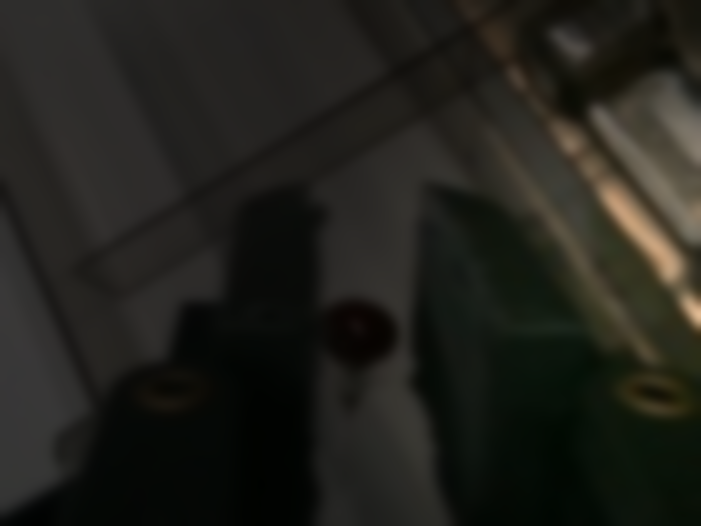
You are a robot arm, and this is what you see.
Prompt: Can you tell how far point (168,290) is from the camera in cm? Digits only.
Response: 17.1

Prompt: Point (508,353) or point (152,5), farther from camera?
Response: point (152,5)

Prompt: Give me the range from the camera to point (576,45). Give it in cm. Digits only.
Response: 7.8

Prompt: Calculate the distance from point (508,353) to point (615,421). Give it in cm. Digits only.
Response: 1.0

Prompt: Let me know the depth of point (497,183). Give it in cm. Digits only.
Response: 16.0

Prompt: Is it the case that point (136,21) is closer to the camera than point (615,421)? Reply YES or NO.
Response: NO

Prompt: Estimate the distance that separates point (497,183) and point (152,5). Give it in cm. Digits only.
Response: 8.8

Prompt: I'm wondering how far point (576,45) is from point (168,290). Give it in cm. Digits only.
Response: 11.2

